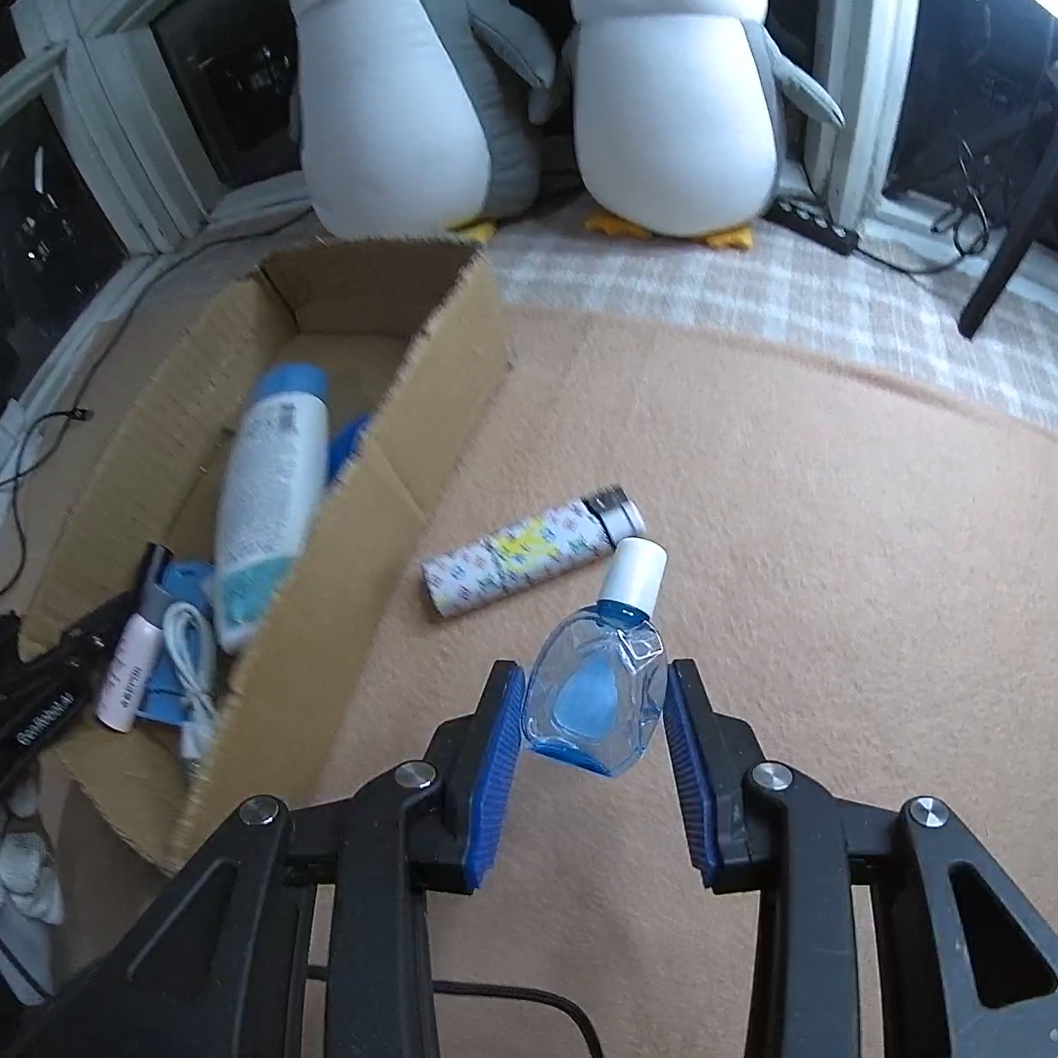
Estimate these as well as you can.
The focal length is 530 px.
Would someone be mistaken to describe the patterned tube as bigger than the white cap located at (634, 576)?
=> no
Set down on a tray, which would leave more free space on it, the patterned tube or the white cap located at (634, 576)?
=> the white cap
